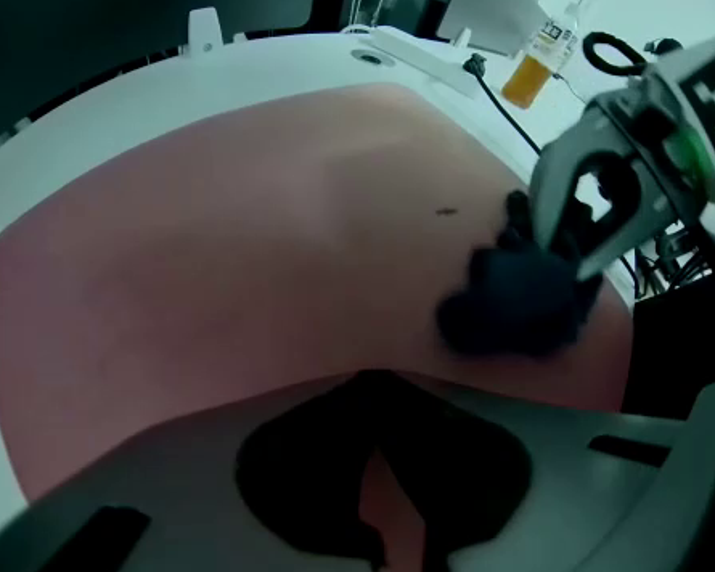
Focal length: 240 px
[request] Which of these is closer to the viewer: the point at 445,145 or the point at 494,245?
[reply] The point at 494,245
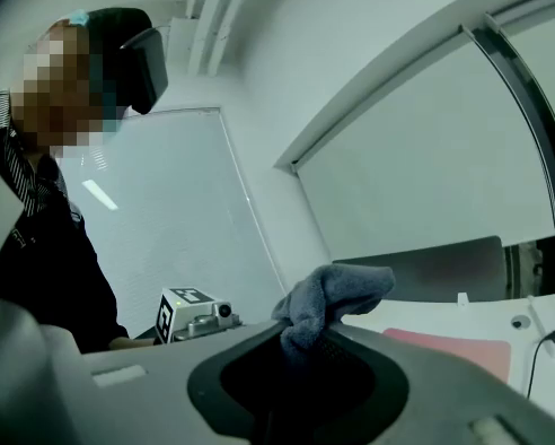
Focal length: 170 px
[request] Which of these is closer to the viewer: the point at 174,337 or the point at 447,295?
[reply] The point at 174,337
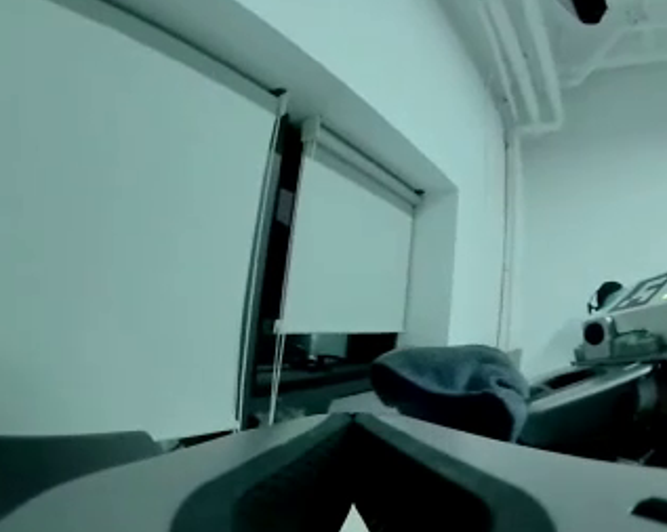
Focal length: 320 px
[request] Which of these is closer to the viewer: the point at 203,244 or the point at 468,469?
[reply] The point at 468,469
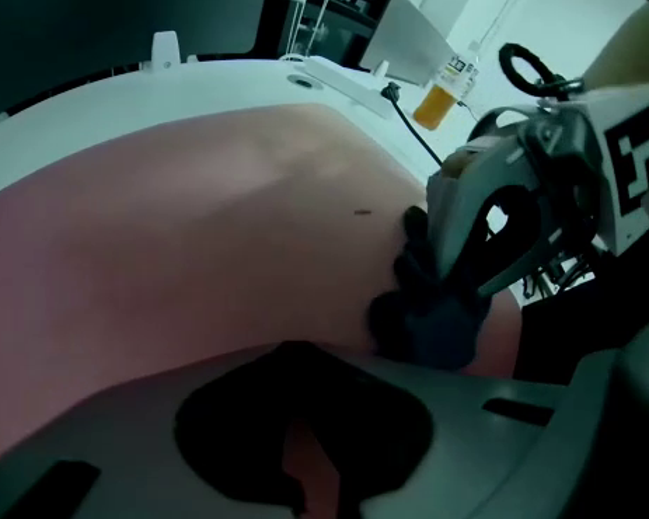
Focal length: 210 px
[request] Which of these is closer to the viewer: the point at 415,147 or the point at 446,323?
[reply] The point at 446,323
